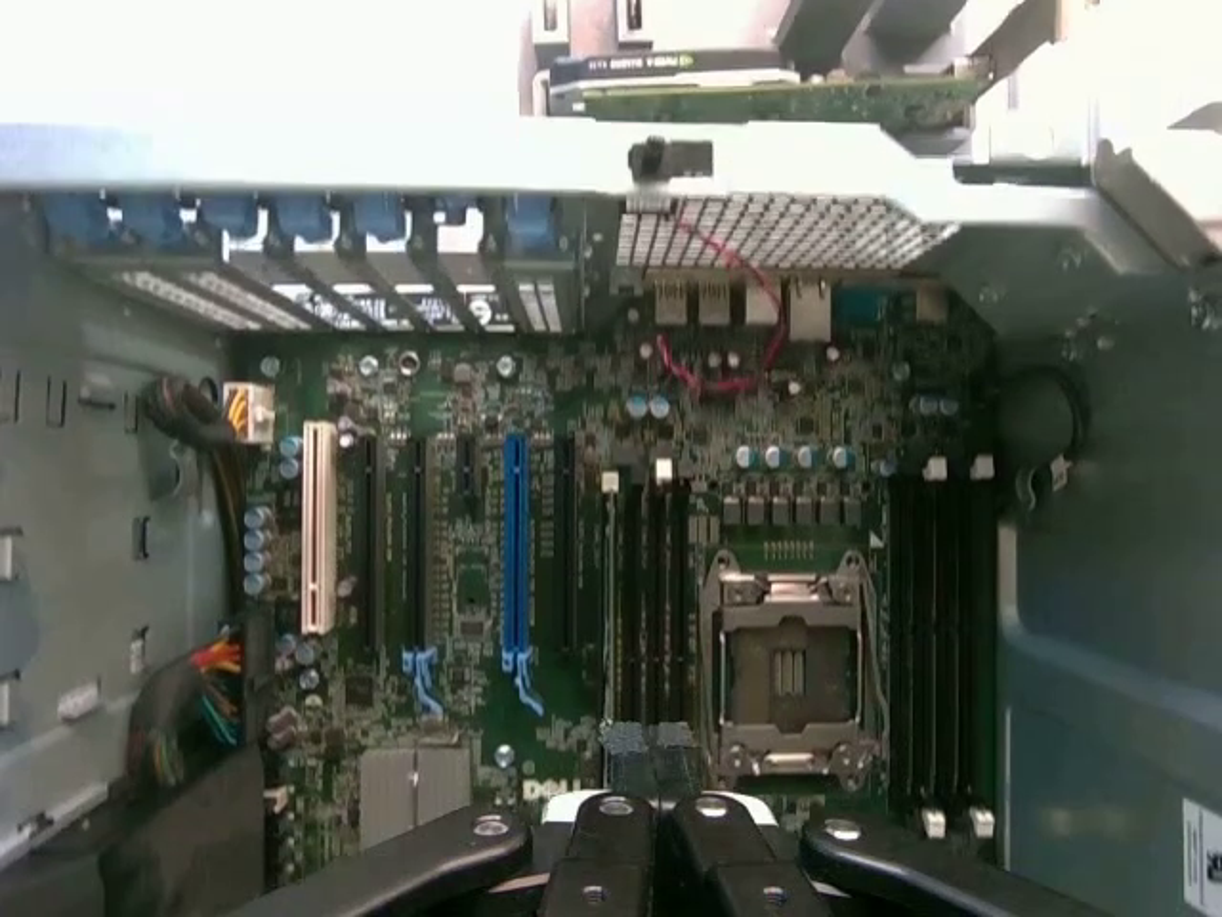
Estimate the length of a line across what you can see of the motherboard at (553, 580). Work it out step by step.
Physical size: about 27.5 cm
Edge pixels: (260, 609), (892, 547)
Apparent size = sqrt((892 - 260)^2 + (609 - 547)^2) = 635 px
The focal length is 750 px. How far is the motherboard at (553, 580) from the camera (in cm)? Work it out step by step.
Distance = focal length * physical size / apparent size = 750 * 27.5 / 635 = 32.5 cm
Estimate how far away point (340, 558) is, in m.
0.32
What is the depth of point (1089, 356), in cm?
26.9
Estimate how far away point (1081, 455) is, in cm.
27.7
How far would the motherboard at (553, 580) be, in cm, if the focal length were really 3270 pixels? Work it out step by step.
Distance = focal length * physical size / apparent size = 3270 * 27.5 / 635 = 141.6 cm
